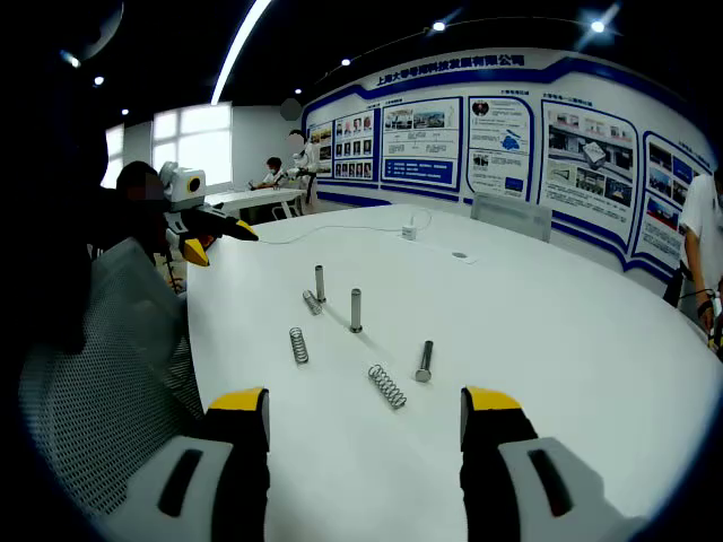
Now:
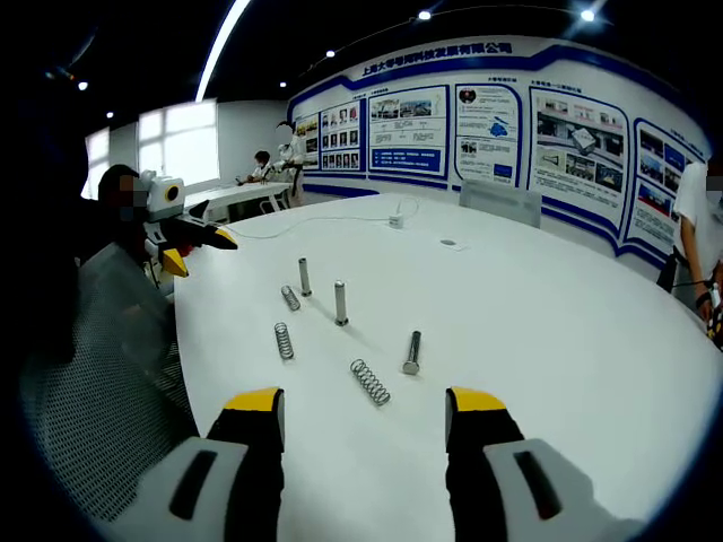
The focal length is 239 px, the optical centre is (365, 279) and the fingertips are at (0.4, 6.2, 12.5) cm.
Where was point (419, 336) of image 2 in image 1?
[431, 346]
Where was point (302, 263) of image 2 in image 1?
[318, 270]
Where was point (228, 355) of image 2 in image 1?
[241, 356]
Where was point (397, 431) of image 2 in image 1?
[409, 436]
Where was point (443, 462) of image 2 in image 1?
[457, 462]
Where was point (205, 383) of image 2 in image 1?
[215, 383]
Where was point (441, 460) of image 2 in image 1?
[454, 461]
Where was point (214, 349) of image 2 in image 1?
[225, 350]
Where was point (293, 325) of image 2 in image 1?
[308, 330]
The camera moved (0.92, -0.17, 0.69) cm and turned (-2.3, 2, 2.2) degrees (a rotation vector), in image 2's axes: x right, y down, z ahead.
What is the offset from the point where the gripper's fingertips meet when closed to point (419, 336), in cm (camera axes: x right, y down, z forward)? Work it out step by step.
Match in image 1: (431, 346)
Lens distortion: small
Without the rotation = (431, 346) rotated by (2.3, -2, -2.2) degrees = (424, 333)
Parallax in x = 424 - 419 = 5 px, too small to triangulate
Depth ≈ 26.1 cm
Right of the camera ≈ 6.1 cm
Down from the camera ≈ 6.5 cm
From the fingertips = (right, down, depth) - fingertips = (6.1, 6.5, 26.1) - (0.4, 6.2, 12.5) = (5.7, 0.3, 13.6) cm
Between the fingers? no
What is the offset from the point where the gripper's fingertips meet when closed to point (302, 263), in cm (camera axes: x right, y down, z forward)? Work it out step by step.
Match in image 1: (318, 270)
Lens distortion: small
Without the rotation = (318, 270) rotated by (2.3, -2, -2.2) degrees = (309, 262)
Parallax in x = 309 - 302 = 7 px, too small to triangulate
Depth ≈ 33.1 cm
Right of the camera ≈ -9.0 cm
Down from the camera ≈ -2.3 cm
From the fingertips = (right, down, depth) - fingertips = (-9.0, -2.3, 33.1) - (0.4, 6.2, 12.5) = (-9.4, -8.5, 20.6) cm
Between the fingers? no
